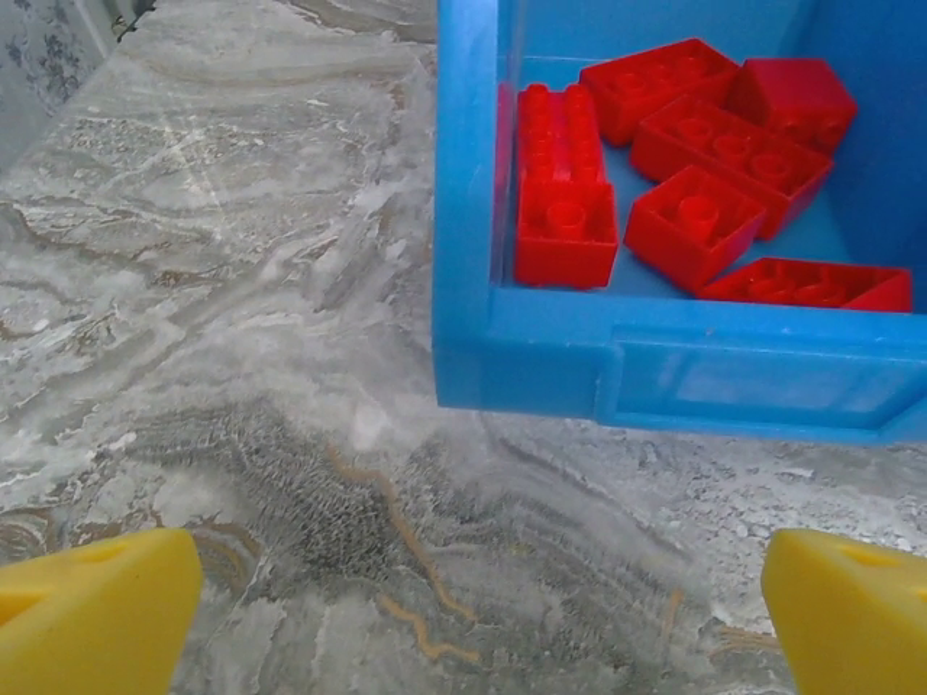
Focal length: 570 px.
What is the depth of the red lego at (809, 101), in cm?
21.9
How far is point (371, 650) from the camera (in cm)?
13.5
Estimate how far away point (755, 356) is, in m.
0.121
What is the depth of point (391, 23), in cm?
32.7
